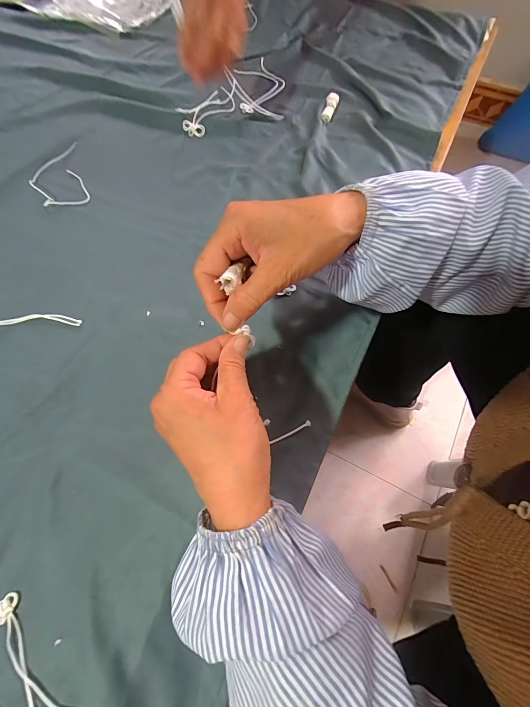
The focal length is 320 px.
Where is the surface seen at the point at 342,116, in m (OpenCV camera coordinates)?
(0.128, -0.384, 0.538)

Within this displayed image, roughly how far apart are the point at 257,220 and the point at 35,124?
56.5cm

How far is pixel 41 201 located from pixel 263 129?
13.87 inches

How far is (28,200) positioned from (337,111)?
0.498 meters

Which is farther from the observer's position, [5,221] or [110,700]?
[5,221]

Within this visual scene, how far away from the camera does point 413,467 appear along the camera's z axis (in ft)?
2.434

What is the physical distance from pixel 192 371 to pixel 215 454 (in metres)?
0.063

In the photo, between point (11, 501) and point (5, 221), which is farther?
point (5, 221)

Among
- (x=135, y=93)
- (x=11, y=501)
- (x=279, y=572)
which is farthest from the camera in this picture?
(x=135, y=93)

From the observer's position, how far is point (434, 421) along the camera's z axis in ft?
2.584

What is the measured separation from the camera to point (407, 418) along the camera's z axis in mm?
753

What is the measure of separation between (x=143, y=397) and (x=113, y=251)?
0.214 meters

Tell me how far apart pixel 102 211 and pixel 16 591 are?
439 millimetres

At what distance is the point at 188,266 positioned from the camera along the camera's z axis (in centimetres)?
40.4

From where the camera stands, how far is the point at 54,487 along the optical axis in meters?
0.300

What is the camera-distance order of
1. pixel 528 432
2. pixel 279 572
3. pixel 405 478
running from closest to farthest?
pixel 279 572
pixel 528 432
pixel 405 478

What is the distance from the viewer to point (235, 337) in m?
0.245

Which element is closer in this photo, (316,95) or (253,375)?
(253,375)

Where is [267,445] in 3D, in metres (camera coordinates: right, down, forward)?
(0.002, 0.059, 0.201)

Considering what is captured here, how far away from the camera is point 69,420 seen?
1.071 ft

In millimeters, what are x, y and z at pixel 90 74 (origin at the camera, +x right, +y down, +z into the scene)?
(-309, -494, 607)

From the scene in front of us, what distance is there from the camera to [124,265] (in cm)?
41.7

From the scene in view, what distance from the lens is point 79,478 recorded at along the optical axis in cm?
29.9
